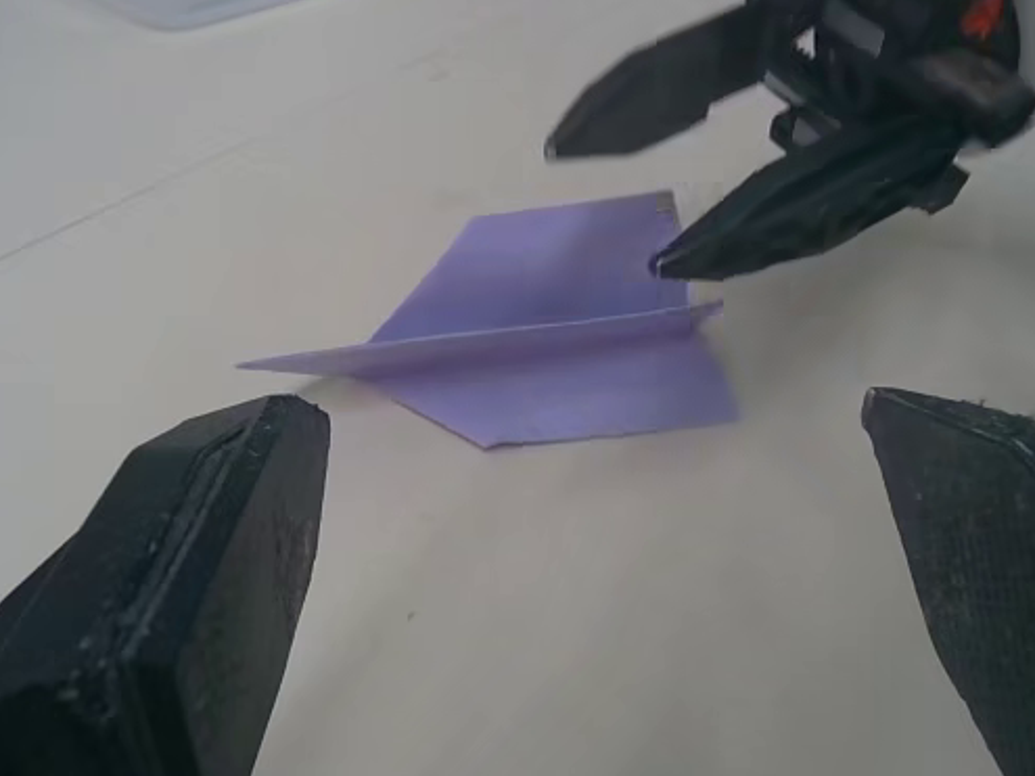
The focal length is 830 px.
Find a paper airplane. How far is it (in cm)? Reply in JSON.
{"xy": [555, 341], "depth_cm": 24.7}
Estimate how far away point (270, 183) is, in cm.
34.3
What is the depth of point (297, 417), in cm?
8.7
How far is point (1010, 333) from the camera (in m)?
0.258
